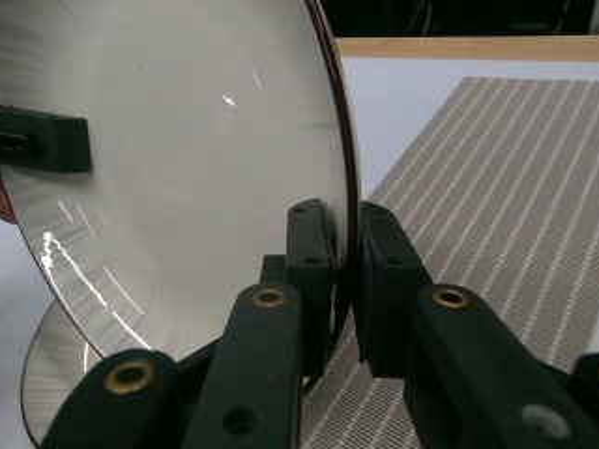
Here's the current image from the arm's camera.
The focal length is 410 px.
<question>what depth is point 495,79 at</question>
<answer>Roughly 36.2 centimetres.</answer>
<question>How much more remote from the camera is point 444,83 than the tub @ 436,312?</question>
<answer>I don't see the tub anywhere in the frame.</answer>
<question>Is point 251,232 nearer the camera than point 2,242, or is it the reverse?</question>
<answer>Point 251,232.</answer>
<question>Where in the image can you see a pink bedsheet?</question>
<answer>The camera can't see the pink bedsheet from here.</answer>
